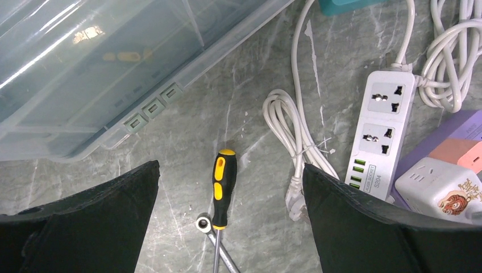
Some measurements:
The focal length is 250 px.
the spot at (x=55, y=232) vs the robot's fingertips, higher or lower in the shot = lower
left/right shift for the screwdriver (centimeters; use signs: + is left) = 1.3
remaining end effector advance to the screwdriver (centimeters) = 7.6
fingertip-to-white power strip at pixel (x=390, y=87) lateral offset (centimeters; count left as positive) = -17.8
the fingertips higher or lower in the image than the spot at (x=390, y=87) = lower
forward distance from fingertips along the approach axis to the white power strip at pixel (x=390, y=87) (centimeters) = 14.3
